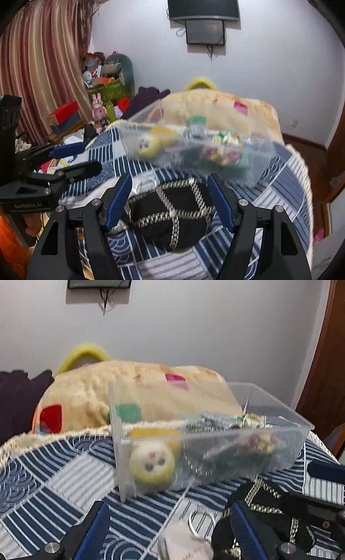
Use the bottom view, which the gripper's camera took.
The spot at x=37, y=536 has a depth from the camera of 6.3 inches.
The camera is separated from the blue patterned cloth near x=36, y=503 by 7.6 inches.
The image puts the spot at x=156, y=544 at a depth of 6.9 inches.
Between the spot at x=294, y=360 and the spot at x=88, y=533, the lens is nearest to the spot at x=88, y=533.
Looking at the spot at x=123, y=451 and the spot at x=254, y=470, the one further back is the spot at x=254, y=470.
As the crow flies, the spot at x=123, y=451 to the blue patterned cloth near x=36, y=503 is 4.9 inches.
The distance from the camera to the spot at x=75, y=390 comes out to 24.1 inches.
